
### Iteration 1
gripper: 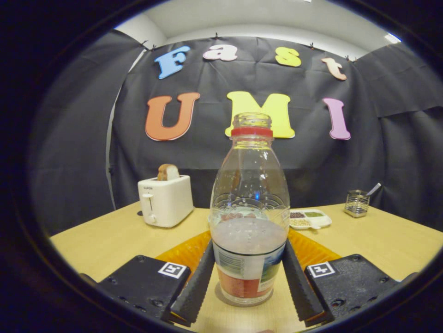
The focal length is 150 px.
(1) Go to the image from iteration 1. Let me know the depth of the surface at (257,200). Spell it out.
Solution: nine centimetres
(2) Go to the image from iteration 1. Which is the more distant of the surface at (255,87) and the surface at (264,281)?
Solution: the surface at (255,87)

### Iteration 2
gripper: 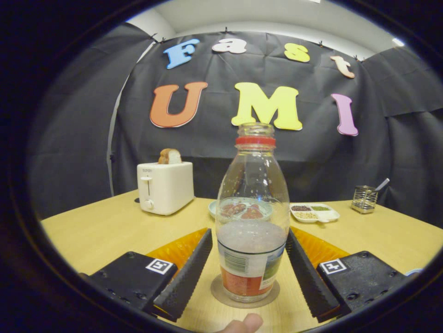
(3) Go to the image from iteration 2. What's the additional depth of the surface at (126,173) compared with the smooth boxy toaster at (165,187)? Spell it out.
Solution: thirty-five centimetres
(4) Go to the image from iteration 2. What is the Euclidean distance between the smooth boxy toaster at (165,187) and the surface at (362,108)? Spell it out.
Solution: one hundred seventeen centimetres
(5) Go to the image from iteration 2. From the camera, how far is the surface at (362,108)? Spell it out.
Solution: fifty-eight centimetres
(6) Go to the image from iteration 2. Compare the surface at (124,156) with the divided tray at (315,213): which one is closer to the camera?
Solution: the divided tray at (315,213)
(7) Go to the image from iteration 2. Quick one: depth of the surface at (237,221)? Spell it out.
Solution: ten centimetres
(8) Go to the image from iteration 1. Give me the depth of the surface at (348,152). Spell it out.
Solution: sixty-four centimetres
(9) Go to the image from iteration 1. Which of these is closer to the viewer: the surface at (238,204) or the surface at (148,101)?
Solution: the surface at (238,204)
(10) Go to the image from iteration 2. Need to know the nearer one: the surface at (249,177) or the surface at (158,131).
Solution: the surface at (249,177)
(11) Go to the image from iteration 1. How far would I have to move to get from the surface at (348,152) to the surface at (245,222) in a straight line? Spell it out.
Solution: ninety-one centimetres
